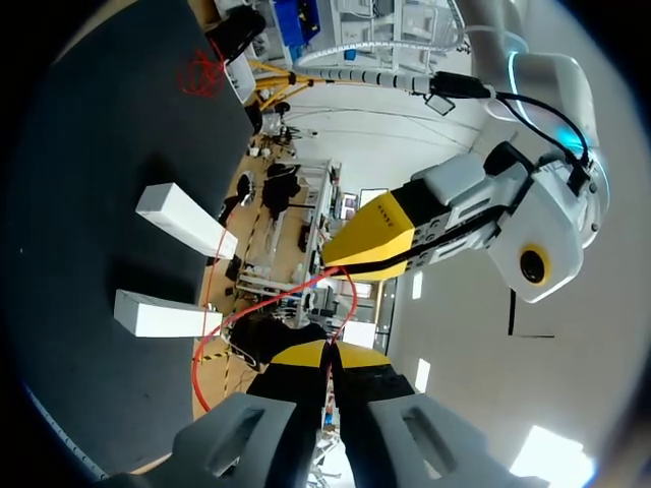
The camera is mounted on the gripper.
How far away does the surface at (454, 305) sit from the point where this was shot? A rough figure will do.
Around 262 centimetres
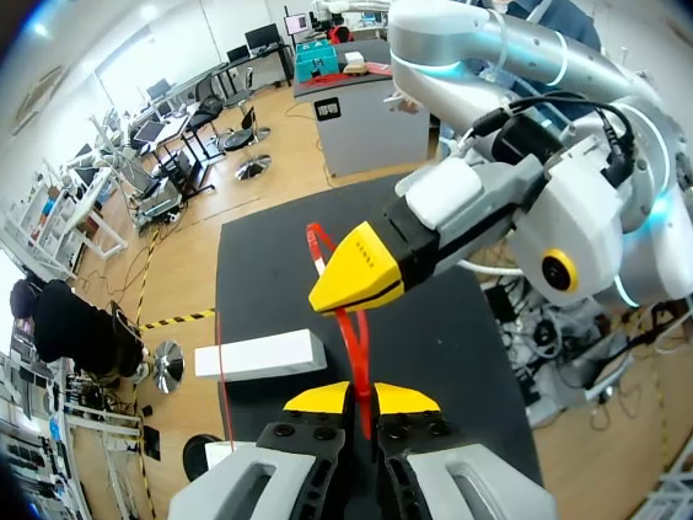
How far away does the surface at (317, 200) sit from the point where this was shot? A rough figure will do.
Around 80 centimetres
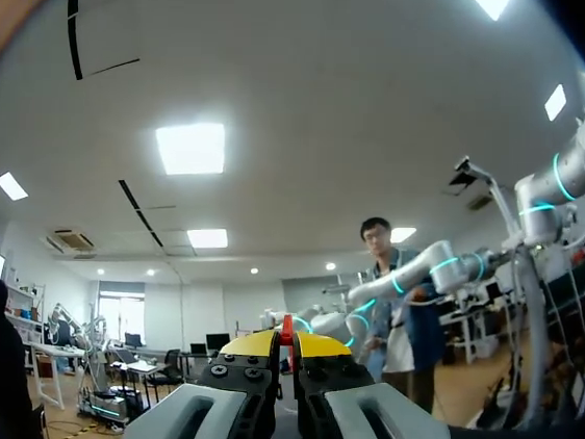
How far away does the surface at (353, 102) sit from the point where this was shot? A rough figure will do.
Around 162 centimetres
